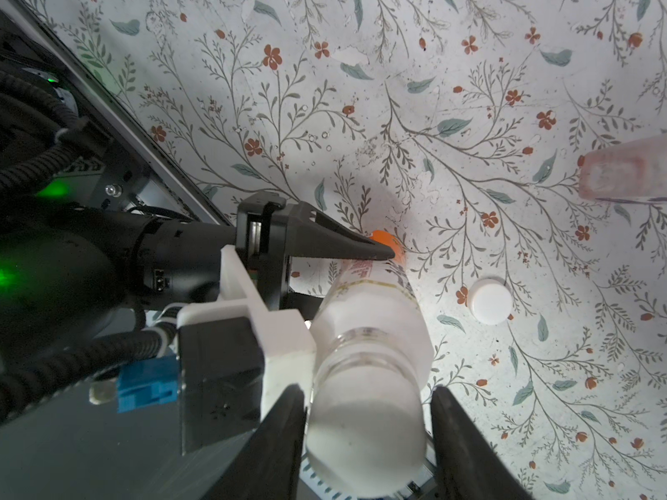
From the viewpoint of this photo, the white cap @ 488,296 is 26 cm away.
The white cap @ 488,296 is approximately 4 cm in width.
